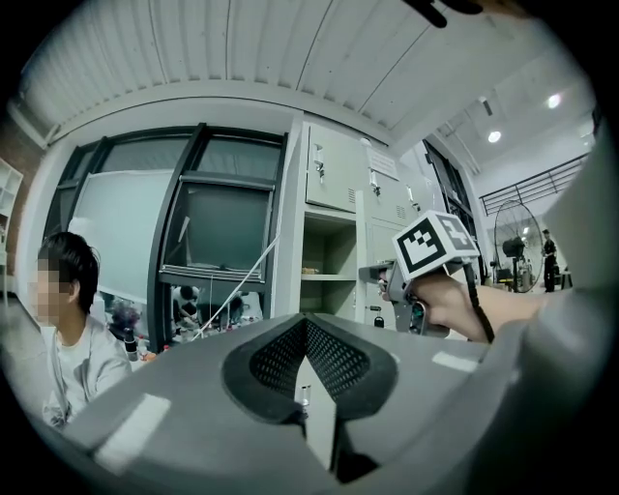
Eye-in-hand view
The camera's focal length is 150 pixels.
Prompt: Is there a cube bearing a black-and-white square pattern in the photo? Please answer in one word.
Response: Yes

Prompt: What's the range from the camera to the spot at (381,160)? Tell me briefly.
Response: I'd estimate 680 mm.

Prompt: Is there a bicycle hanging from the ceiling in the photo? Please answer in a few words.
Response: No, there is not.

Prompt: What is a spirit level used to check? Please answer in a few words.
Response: Whether a surface is level

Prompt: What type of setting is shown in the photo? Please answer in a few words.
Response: An indoor room or workspace

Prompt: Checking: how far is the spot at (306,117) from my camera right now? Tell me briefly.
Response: The camera is 1169 mm from the spot at (306,117).

